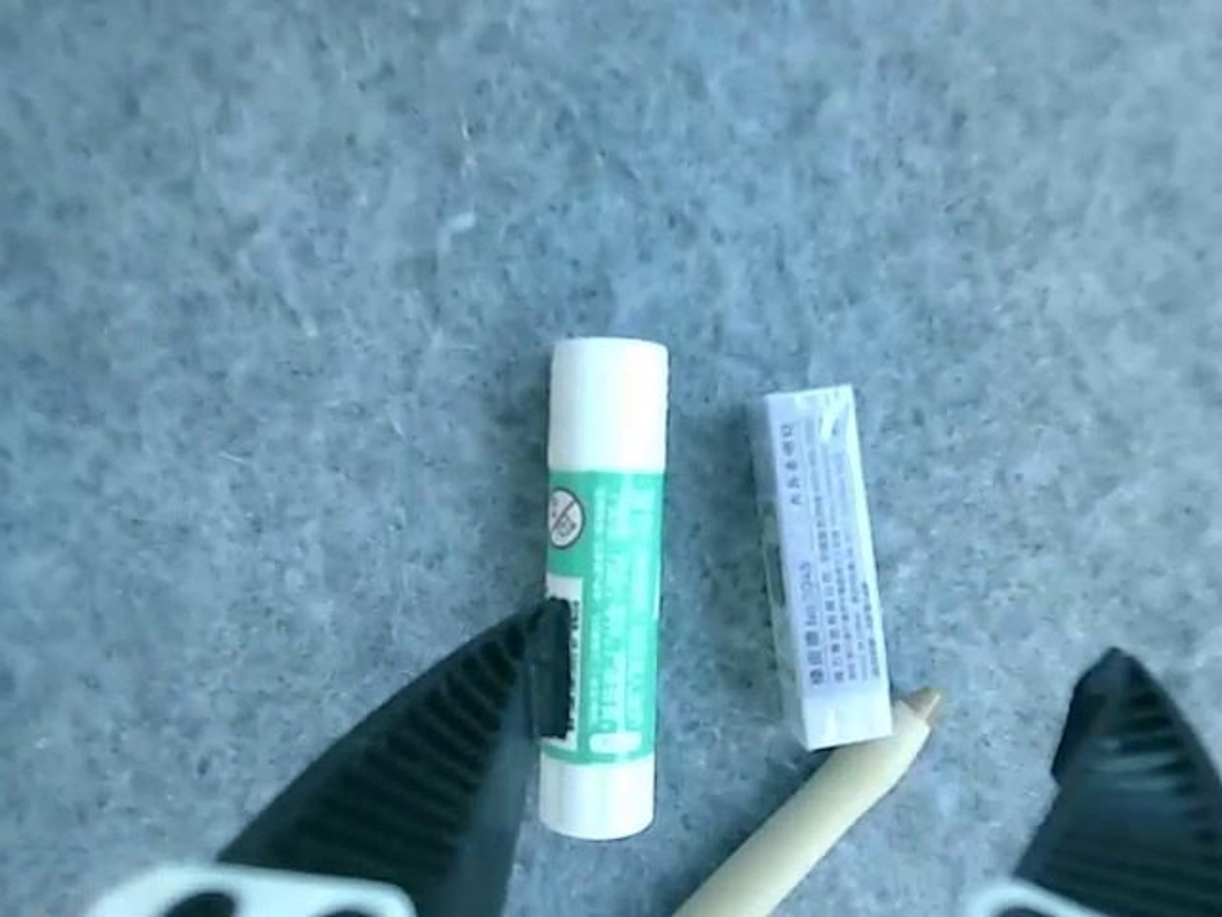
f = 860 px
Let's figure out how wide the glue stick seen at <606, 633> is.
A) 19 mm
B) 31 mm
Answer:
A) 19 mm
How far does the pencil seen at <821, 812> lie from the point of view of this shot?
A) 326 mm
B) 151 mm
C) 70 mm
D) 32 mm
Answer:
B) 151 mm
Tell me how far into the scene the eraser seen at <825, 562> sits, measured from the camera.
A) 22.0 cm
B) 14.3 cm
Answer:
B) 14.3 cm
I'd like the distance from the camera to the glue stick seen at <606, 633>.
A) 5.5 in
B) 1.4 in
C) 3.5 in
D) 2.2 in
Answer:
A) 5.5 in
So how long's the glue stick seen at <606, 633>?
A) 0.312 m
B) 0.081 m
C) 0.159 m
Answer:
B) 0.081 m
